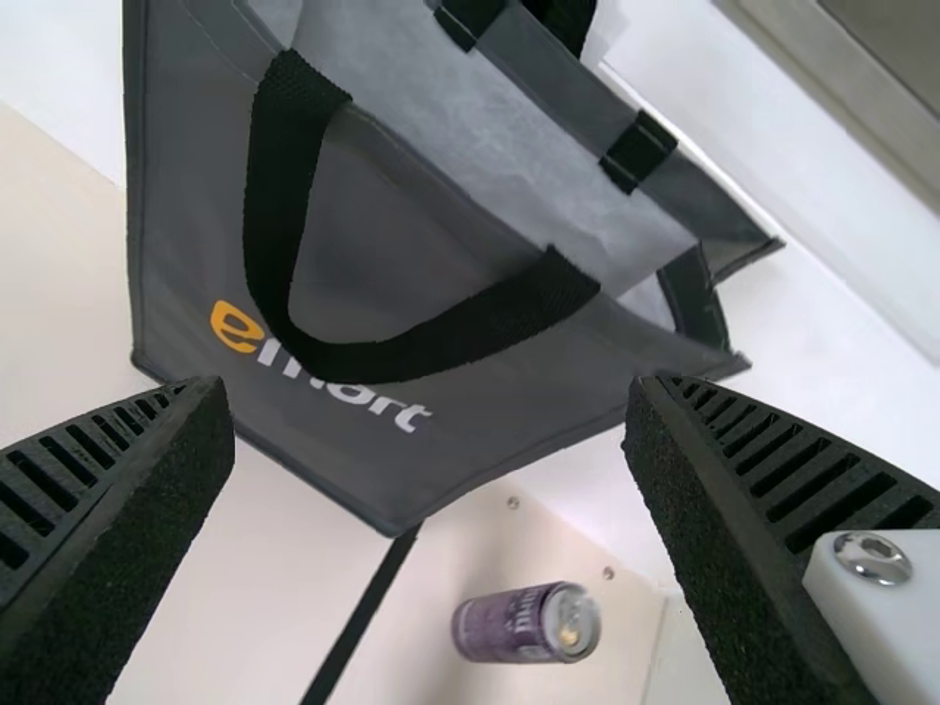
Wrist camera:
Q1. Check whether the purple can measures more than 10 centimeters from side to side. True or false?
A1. false

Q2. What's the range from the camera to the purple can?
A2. Depth: 42.9 centimeters.

